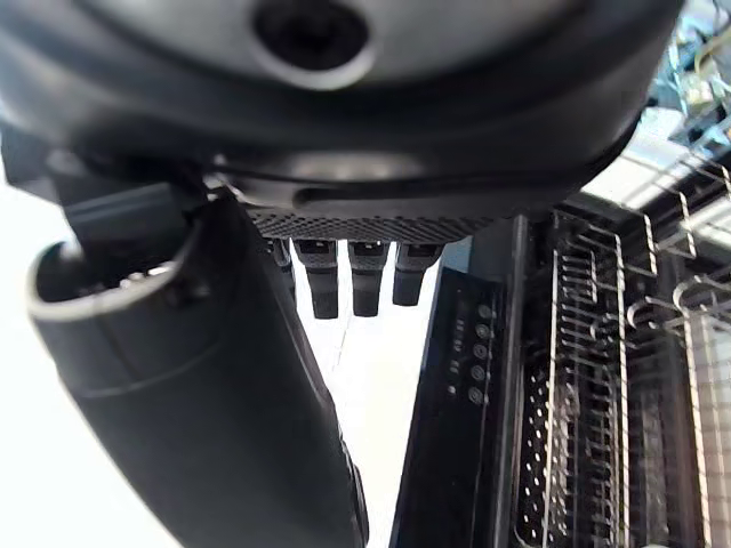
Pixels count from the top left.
### Distance of the spot at pixel [191, 40] from camera < 2 cm? True or false?
false

### Depth to the spot at pixel [131, 170], please. [centimetres]
around 5.0 cm

### Order the spot at pixel [627, 496] and the spot at pixel [554, 224] by distance to the camera: which is closest?
the spot at pixel [627, 496]

